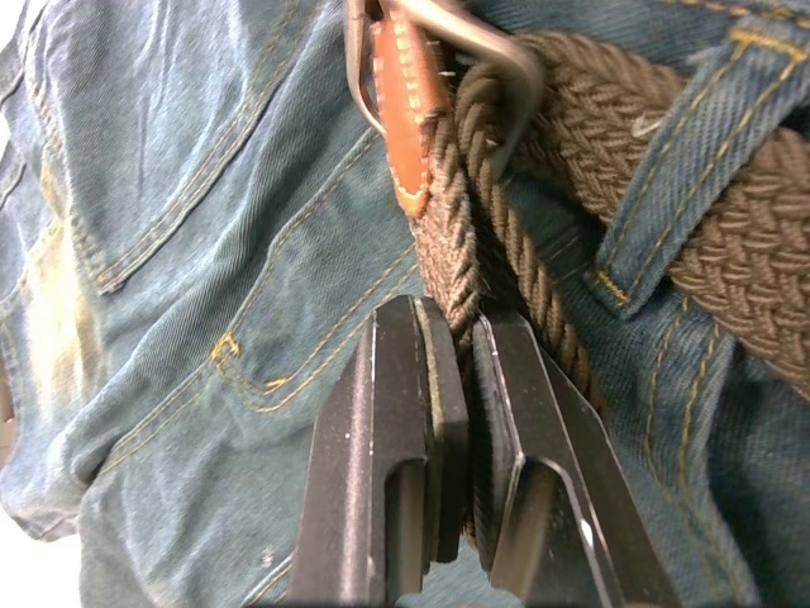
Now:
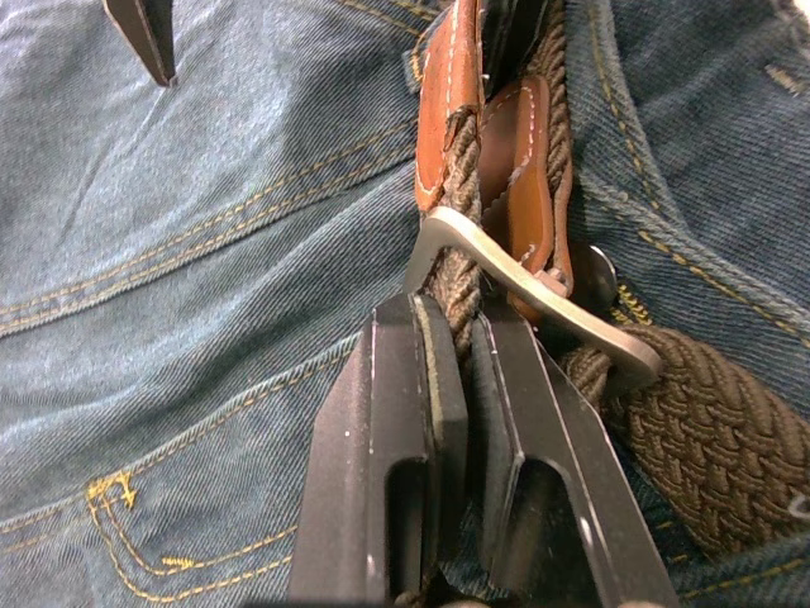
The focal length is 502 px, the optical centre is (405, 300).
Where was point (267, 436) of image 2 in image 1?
[299, 260]
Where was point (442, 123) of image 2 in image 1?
moved
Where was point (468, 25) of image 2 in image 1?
moved
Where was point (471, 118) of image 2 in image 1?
moved
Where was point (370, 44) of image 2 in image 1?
out of view
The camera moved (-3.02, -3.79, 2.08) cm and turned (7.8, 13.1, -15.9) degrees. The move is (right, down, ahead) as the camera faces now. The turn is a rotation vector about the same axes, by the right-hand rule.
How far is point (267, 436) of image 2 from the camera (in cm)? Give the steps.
Match in image 1: (299, 260)
Lens distortion: small
Without the rotation = (299, 260) rotated by (-7.8, -13.1, 15.9) degrees = (180, 281)
Shift in y = 281 - 436 = -155 px
Pixels from centre = 281 - 300 = -19 px
Depth = (focal length · move down - pixels from centre · move ahead) / shift = (502 · (-3.79) - (-19) · 2.08) / (-155) = (-1902.58 - (-39.52)) / (-155) = -1863.06 / (-155) = 12.0 cm
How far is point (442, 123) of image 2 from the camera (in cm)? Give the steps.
Match in image 1: it moved, so can't triangulate
Depth ≈ 8.7 cm
